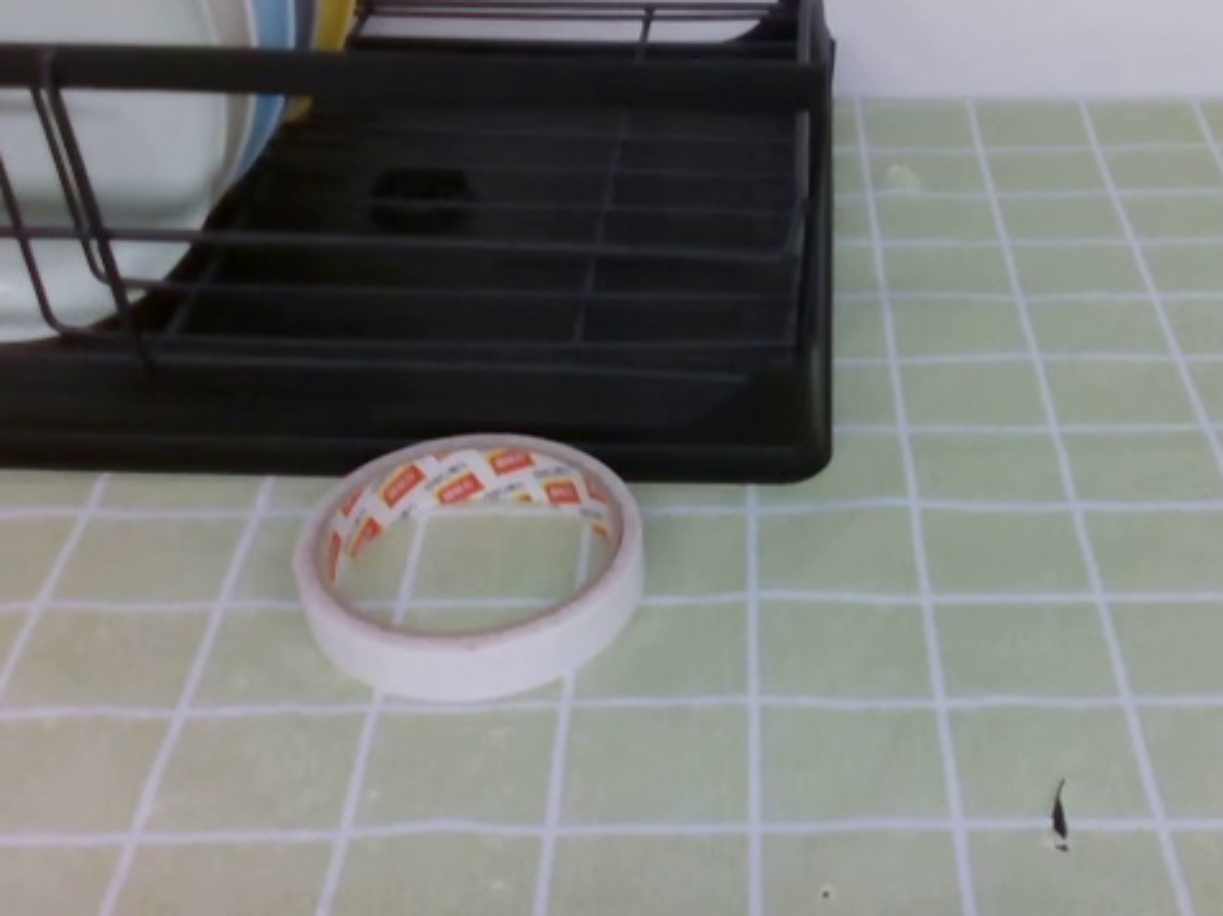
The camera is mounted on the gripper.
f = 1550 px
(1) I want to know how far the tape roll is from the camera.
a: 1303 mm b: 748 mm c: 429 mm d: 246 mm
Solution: c
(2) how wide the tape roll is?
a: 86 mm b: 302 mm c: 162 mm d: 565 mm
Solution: a
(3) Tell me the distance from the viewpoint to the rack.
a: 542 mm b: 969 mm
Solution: a
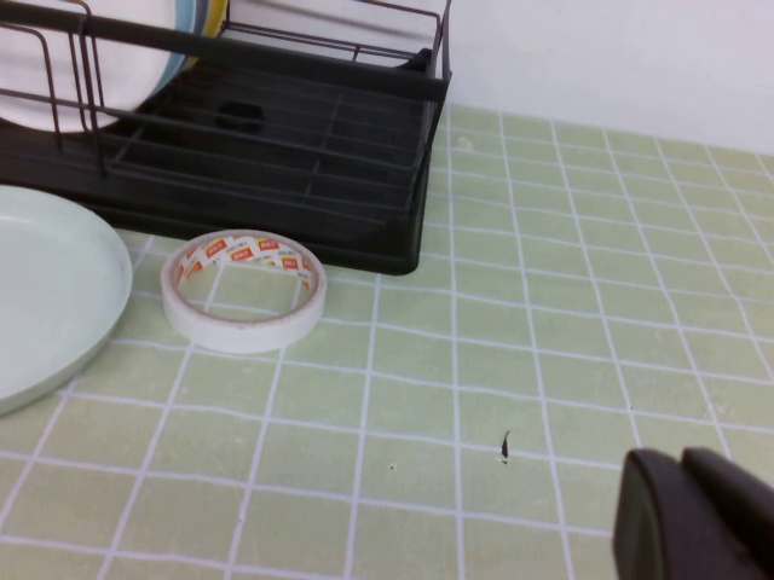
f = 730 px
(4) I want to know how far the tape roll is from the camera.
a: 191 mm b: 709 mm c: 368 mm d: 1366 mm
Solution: c
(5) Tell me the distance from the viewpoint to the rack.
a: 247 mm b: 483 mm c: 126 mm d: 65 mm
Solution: b
